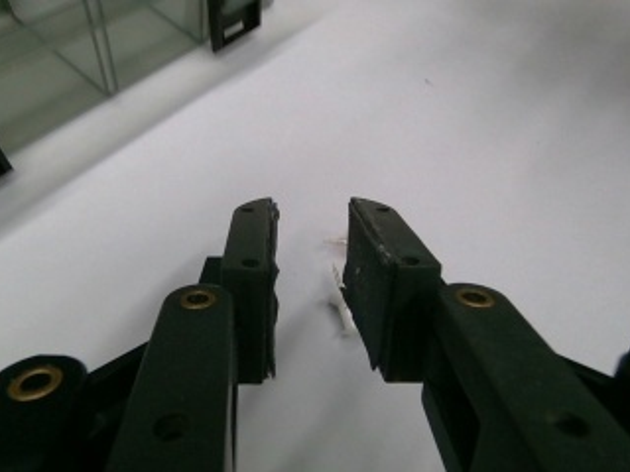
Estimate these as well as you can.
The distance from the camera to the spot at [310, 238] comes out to 14.8 cm.
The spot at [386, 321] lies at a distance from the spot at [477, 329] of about 1.8 cm.
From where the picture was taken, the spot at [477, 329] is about 6.5 cm away.
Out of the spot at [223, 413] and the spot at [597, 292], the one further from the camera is the spot at [597, 292].
